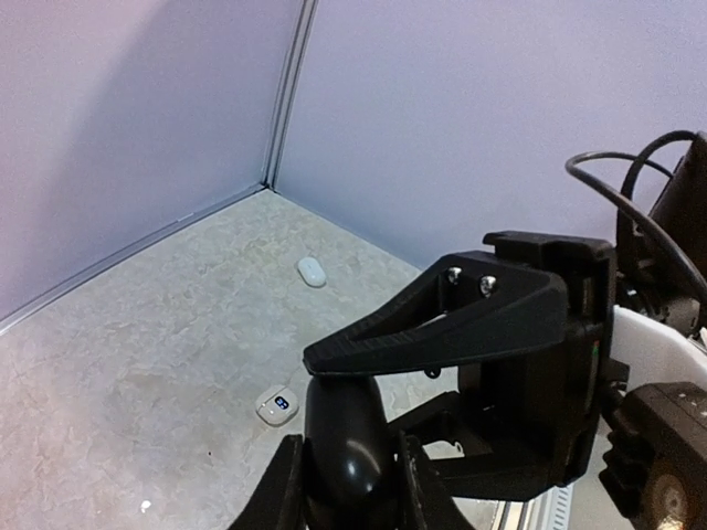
Q1. Checking: how far is point 80,453 from my camera right now?
A1. I'd say 31.8 cm.

Q2. How far off is point 302,17 from whoever took this picture?
A2. About 71.0 cm.

Q3. I want the one farther from the camera, point 483,209 or point 190,413.
A3. Farther: point 483,209

Q4. Is distance camera to point 604,228 smaller than 85 cm?
A4. Yes

Q5. Between point 81,358 and point 80,453, what's the distance?
A5. roughly 14.1 cm

Q6. Give the 3D distance separating point 302,17 and point 483,209.
A6. roughly 57.8 cm

Q7. Estimate the camera's range to point 204,254.
A7. The depth is 65.1 cm.

Q8. Point 81,358 — depth?
A8. 41.2 cm or so.

